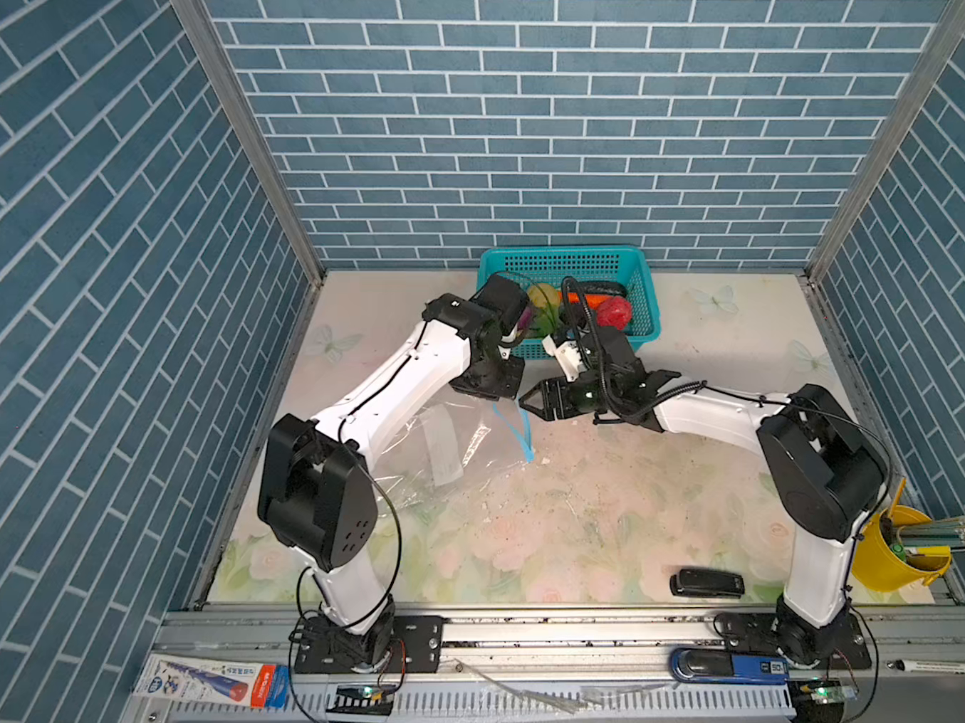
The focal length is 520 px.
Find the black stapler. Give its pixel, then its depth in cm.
(713, 581), 78.4 cm
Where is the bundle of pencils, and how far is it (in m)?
(961, 532), 0.694 m
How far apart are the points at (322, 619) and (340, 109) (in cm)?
81.5
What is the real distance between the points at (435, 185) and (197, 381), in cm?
55.8
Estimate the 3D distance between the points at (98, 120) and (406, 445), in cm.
64.5
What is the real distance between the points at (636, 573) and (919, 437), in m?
0.566
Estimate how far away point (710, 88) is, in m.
0.932
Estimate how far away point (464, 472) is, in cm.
88.8
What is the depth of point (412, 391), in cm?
53.0
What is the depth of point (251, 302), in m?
1.007
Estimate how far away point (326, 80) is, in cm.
92.0
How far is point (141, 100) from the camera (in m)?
0.732
